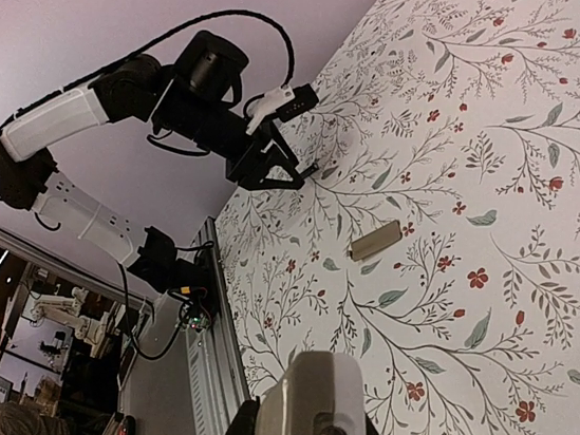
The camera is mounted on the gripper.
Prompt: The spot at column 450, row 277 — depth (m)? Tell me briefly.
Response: About 0.260 m from the camera.

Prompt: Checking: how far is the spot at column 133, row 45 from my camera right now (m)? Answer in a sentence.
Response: I'd say 0.622 m.

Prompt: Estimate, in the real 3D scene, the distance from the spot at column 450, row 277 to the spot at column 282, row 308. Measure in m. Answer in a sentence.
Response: They're about 0.223 m apart.

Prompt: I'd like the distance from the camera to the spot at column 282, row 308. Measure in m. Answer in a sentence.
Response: That's 0.426 m.

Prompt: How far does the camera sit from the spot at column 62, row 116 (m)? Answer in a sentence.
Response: That's 0.374 m.

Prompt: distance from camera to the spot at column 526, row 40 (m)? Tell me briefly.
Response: Approximately 0.285 m.

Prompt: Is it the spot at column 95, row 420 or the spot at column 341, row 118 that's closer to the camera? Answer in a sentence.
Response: Pretty sure it's the spot at column 341, row 118.

